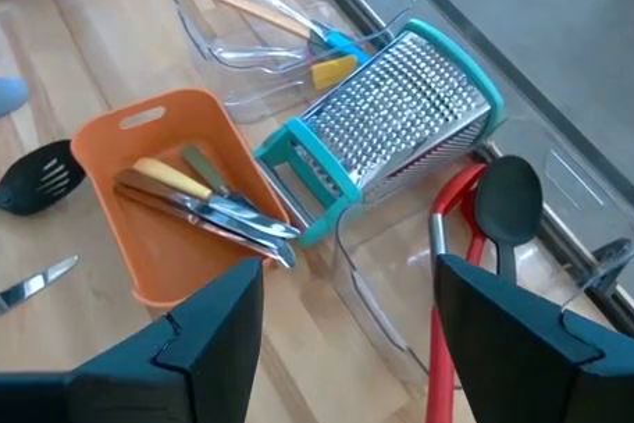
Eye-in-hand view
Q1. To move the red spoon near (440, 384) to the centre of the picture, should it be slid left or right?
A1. Left

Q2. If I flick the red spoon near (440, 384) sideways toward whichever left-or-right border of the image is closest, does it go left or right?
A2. Right

